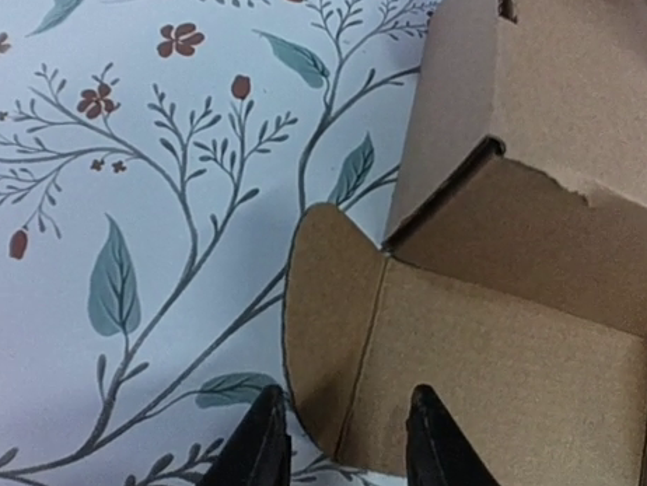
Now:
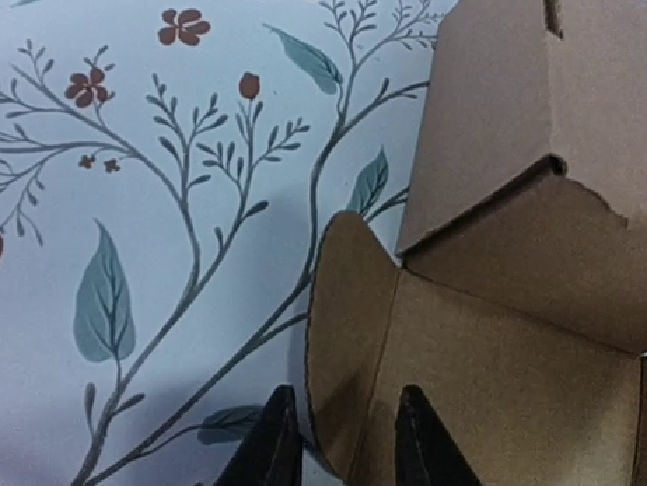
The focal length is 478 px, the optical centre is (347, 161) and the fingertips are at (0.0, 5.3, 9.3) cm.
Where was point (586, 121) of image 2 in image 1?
[535, 100]
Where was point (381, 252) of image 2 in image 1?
[363, 240]
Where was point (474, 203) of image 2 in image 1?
[435, 188]
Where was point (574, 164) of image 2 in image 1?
[515, 144]
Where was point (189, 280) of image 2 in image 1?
[188, 262]
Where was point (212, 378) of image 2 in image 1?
[208, 348]
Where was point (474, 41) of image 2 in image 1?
[451, 28]
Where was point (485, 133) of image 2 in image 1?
[451, 117]
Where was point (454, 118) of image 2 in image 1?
[433, 102]
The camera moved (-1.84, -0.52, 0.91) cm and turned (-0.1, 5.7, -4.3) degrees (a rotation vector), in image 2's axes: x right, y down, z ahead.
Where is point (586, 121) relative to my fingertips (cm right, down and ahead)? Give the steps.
Match in image 1: (535, 100)
Lens distortion: too large to triangulate
Estimated depth ≈ 8.9 cm
Right of the camera ≈ 4.9 cm
Down from the camera ≈ -0.8 cm
Offset = (right, down, depth) - fingertips = (4.9, -0.8, 8.9) - (0.0, 5.3, 9.3) = (4.9, -6.1, -0.4) cm
Would the fingertips close on that exact spot? no
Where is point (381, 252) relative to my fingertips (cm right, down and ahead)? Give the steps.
Match in image 1: (363, 240)
Lens distortion: small
With the camera's turn undone = (363, 240) rotated by (0.1, -5.7, 4.3) degrees = (309, 239)
Disparity in x = 309 - 381 = -72 px
Pixels from centre = 309 - 347 = -38 px
Depth = (focal length · move right - pixels from centre · move ahead) / disparity = (478 · (-1.84) - (-38) · 0.91) / (-72) = (-879.52 - (-34.58)) / (-72) = -844.94 / (-72) = 11.7 cm
Right of the camera = (x - centre x) · depth / focal length = (381 - 347) · 11.7 / 478 = 0.8 cm
Down from the camera = (y - centre y) · depth / focal length = (252 - 161) · 11.7 / 478 = 2.2 cm
Offset = (right, down, depth) - fingertips = (0.8, 2.2, 11.7) - (0.0, 5.3, 9.3) = (0.8, -3.1, 2.4) cm
Would the fingertips close on that exact spot? no
